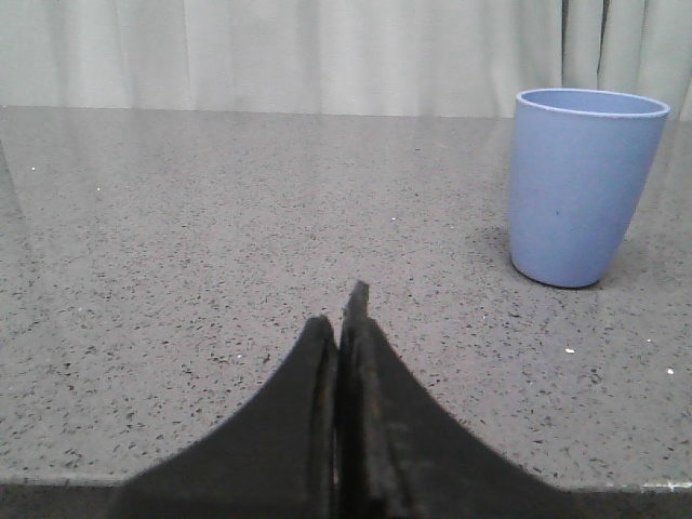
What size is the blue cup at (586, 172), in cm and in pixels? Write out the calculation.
Actual span ≈ 12.0 cm
Opposite edges: (576, 287), (594, 91)
Span in the image = √((594 - 576)² + (287 - 91)²) = 197 px
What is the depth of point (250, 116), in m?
0.750
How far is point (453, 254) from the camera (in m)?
0.358
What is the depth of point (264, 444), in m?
0.065
